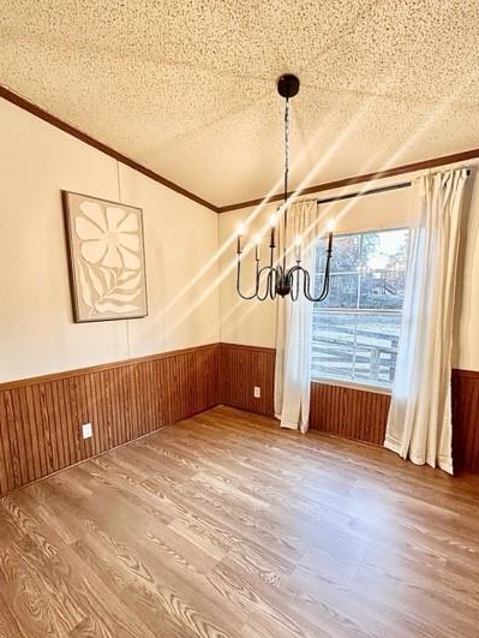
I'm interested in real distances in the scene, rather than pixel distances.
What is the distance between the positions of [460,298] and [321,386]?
1423 mm

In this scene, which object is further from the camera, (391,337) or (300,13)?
(391,337)

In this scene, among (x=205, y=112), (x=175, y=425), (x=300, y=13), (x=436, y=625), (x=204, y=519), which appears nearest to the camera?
(x=436, y=625)

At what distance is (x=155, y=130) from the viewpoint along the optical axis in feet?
8.42

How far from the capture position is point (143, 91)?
2151mm

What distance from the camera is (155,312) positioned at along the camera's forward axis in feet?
10.9

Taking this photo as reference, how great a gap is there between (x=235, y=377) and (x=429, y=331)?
2209mm

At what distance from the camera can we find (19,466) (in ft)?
7.55

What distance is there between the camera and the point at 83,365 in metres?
2.72

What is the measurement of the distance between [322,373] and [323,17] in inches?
103

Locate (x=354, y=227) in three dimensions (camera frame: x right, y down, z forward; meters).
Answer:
(1.06, -0.82, 2.99)

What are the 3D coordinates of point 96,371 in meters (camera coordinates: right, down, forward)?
(-1.25, 0.48, 2.79)

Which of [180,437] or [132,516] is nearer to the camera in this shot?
[132,516]

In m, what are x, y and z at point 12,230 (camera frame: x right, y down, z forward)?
(-1.57, -0.60, 2.28)

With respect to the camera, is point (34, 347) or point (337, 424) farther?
point (337, 424)

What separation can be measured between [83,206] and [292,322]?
2085 mm

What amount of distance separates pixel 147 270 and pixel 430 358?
8.60 ft

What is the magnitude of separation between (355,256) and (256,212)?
48.9 inches

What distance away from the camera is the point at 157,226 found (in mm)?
3282

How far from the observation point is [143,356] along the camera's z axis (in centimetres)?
321

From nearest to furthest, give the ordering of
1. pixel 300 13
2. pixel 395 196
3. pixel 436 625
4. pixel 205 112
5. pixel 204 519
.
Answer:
1. pixel 436 625
2. pixel 300 13
3. pixel 204 519
4. pixel 205 112
5. pixel 395 196

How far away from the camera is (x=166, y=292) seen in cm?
341

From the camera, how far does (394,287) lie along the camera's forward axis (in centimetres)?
285
